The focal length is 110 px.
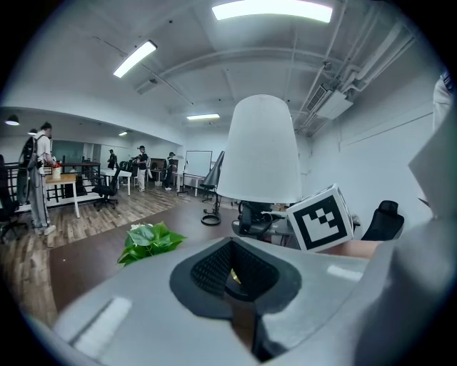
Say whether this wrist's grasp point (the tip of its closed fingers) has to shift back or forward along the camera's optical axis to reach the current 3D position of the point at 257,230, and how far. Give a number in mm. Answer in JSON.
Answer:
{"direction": "forward", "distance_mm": 59}

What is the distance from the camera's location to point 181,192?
385.1 cm

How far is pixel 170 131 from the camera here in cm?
390.6

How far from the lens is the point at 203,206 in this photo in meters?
0.985

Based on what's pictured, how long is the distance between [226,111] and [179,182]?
326.4 cm

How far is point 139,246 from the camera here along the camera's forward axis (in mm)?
207

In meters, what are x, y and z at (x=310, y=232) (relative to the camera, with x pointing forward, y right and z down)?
(0.114, 0.105, 0.063)

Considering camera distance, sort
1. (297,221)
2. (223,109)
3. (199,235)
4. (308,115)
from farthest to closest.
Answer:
(223,109) → (308,115) → (199,235) → (297,221)

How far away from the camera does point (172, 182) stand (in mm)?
4808

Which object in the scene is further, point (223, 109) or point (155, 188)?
point (155, 188)

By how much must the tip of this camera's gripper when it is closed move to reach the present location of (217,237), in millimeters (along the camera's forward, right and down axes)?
(440, -74, 239)

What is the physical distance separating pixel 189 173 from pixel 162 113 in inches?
102.01

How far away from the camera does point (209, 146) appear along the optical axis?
4392 millimetres

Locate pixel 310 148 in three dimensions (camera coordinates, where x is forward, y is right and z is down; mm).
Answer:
(3405, 3041, -1322)

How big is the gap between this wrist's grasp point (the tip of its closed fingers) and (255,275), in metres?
0.046

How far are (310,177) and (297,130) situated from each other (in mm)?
1745

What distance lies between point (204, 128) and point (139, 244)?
4993 mm

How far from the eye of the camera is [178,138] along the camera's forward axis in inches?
171.43

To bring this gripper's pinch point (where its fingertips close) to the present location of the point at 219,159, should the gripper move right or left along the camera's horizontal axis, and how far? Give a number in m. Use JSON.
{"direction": "left", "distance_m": 0.086}

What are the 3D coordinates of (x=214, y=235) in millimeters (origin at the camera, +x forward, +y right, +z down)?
(566, -83, 288)

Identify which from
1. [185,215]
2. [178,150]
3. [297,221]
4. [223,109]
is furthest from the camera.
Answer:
[178,150]

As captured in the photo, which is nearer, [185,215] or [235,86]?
[185,215]

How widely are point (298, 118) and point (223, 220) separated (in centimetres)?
381.0

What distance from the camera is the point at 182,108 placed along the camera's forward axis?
11.083 ft

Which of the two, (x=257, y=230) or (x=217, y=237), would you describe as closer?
(x=257, y=230)

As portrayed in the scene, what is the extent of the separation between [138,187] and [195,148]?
2941mm

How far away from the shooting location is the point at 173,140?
416.8 centimetres
